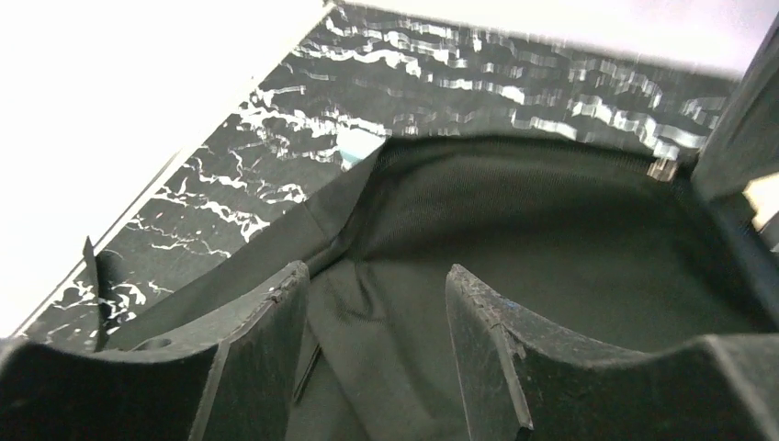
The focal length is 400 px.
Looking down the gripper's axis, the fingertips are behind the bag at <523, 294> by 1.8 in.
To grasp the bag at <523, 294>, the jaws have to slide right.
